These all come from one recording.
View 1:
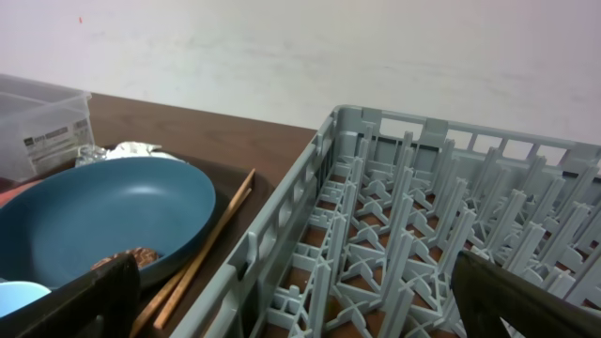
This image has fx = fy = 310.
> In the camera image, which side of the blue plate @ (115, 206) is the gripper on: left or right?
right
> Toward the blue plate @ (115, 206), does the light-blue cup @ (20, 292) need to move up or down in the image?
up
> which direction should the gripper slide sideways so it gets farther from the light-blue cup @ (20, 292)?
right
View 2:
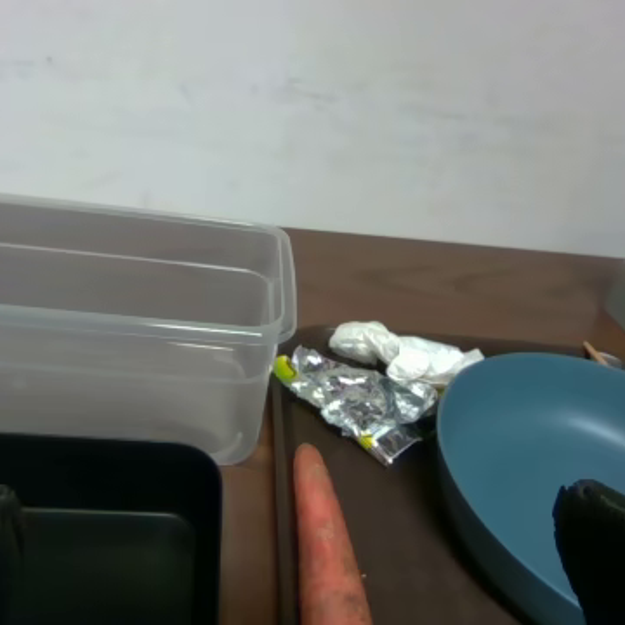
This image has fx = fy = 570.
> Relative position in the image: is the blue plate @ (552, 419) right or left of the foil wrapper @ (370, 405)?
right
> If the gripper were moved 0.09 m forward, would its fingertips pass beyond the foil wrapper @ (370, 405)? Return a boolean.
False
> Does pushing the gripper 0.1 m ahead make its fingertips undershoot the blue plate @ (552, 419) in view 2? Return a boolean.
True
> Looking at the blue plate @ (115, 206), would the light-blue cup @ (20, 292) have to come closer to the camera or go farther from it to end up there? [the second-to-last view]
farther
